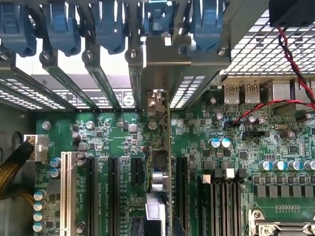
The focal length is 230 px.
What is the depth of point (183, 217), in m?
0.205
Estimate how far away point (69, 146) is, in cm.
21.6
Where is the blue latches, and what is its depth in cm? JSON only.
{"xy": [108, 22], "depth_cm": 9.2}
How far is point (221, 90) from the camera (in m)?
0.201
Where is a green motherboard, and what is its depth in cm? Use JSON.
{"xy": [115, 136], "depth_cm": 21.6}
